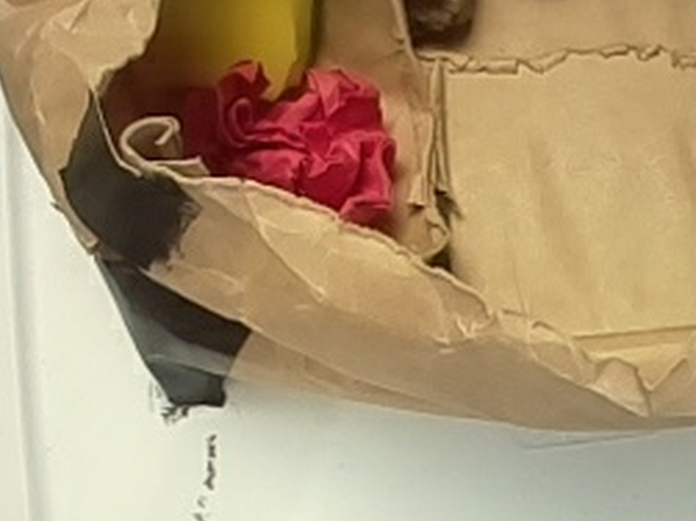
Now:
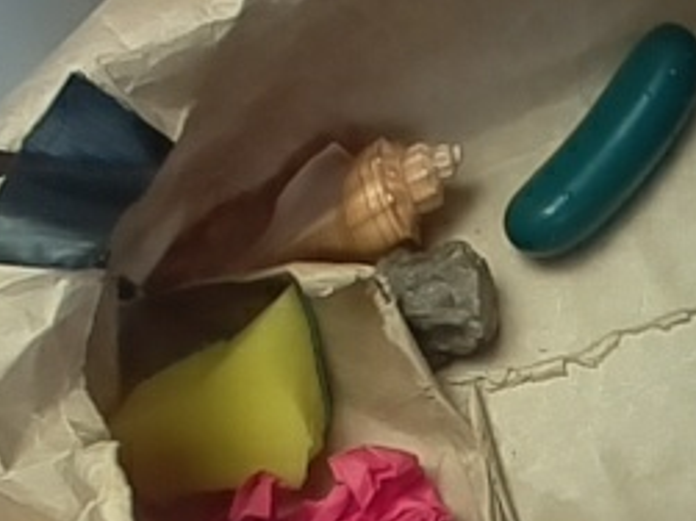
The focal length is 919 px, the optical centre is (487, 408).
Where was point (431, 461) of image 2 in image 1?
[388, 113]
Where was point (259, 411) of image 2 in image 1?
[259, 16]
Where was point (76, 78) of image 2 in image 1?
out of view
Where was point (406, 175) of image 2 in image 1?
out of view
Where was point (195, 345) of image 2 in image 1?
out of view
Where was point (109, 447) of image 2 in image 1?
out of view
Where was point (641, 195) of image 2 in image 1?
out of view
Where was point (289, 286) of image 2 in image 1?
out of view
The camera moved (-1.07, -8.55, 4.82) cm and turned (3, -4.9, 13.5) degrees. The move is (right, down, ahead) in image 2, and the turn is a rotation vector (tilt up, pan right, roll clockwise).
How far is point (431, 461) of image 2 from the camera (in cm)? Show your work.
Same point in image 1: (388, 113)
Lens distortion: small
Corrected for the turn = (388, 113) rotated by (-3, 4.9, -13.5) degrees = (408, 188)
Parallax in y = 188 - 461 = -273 px
Pixels from centre = 188 - 408 = -220 px
Depth = (focal length * move down - pixels from centre * move ahead) / parallax = (919 * (-8.55) - (-220) * 4.82) / (-273) = (-7857.45 - (-1060.4)) / (-273) = -6797.05 / (-273) = 24.9 cm
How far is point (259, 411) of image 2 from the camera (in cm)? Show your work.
Same point in image 1: (259, 16)
Lens distortion: too large to triangulate
Depth by eye ≈ 22.7 cm
